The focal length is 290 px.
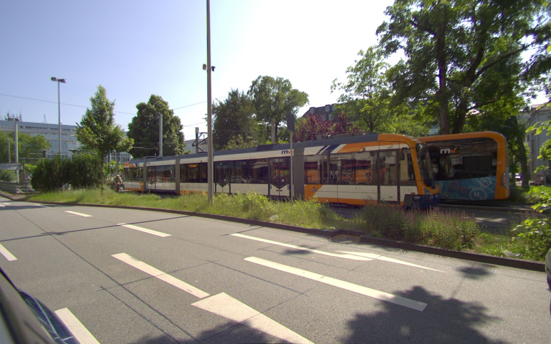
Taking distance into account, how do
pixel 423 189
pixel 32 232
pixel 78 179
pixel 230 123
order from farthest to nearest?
pixel 230 123 > pixel 78 179 > pixel 423 189 > pixel 32 232

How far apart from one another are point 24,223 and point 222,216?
6.61 m

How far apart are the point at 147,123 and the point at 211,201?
42.6m

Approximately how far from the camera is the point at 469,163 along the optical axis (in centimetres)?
1307

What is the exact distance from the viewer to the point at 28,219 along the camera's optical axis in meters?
10.5

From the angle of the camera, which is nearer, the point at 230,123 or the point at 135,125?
the point at 230,123

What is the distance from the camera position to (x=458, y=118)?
20.2m

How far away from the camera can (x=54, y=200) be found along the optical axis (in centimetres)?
1786

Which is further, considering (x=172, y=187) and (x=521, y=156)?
(x=172, y=187)

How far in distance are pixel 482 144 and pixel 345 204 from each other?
21.3ft

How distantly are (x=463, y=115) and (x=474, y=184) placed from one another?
9.29 m

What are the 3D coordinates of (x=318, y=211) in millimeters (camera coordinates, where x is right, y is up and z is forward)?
(1492, -1247, 9032)

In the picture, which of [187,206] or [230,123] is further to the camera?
[230,123]

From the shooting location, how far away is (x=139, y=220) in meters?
10.2

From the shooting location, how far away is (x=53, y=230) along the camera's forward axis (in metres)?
8.07

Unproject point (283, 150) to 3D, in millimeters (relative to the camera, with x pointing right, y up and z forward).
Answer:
(671, 1067, 15557)

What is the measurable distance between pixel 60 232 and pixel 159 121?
4407cm

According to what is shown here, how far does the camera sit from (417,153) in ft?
36.6

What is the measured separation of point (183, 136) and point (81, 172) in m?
31.6

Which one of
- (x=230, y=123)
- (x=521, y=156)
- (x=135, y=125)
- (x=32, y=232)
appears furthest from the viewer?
(x=135, y=125)

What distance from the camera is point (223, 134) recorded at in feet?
112

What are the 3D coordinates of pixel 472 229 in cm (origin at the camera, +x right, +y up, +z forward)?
(421, -118, 597)

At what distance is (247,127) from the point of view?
33595 mm
